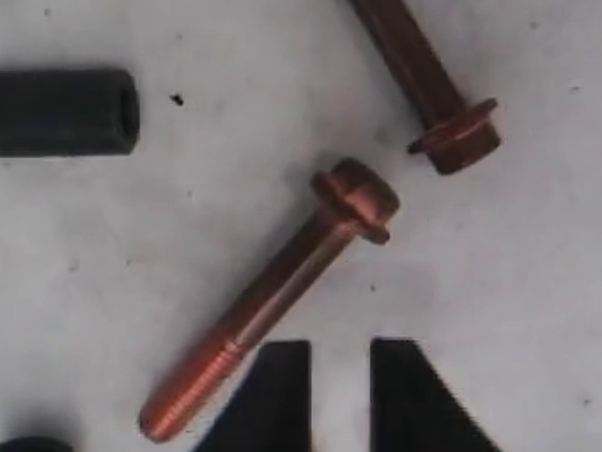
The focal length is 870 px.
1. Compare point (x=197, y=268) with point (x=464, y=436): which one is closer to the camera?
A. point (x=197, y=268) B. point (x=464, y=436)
B.
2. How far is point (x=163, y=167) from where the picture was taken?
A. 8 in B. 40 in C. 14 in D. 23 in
A.
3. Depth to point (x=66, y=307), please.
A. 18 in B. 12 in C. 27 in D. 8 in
D.
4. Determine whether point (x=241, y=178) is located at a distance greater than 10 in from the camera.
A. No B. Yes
A.
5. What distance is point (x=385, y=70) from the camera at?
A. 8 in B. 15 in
A.
